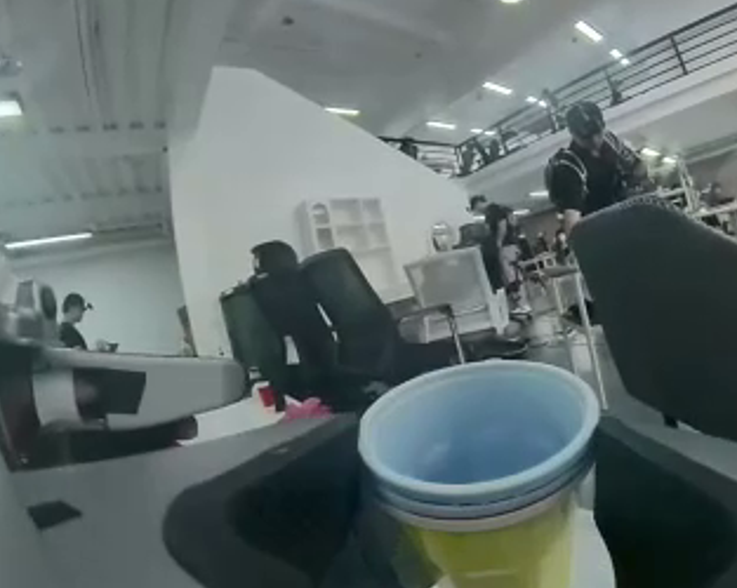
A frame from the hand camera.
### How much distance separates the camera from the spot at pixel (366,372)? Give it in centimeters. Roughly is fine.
156

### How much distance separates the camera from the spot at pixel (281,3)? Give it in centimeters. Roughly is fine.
537

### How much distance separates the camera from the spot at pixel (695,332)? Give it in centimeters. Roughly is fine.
32

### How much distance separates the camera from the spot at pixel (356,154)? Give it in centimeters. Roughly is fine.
465

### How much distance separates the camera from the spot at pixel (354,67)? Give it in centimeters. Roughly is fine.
726

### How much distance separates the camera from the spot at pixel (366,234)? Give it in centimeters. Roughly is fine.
439

